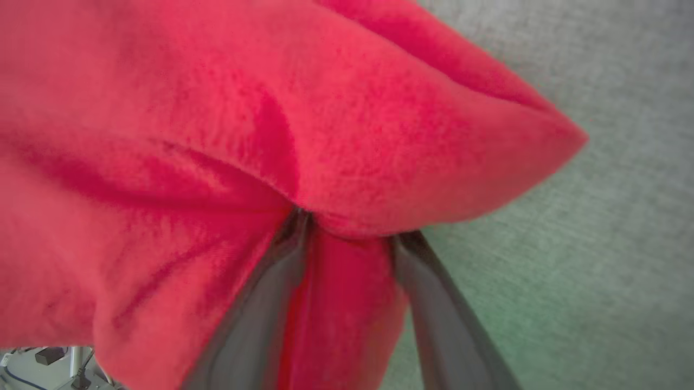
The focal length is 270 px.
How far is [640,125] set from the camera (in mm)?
60

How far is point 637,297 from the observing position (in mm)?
63

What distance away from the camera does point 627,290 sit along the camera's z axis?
64mm
